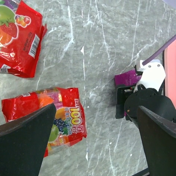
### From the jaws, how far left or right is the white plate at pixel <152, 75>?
10.7 centimetres to the right.

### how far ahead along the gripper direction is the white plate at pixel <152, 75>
13.2 centimetres.

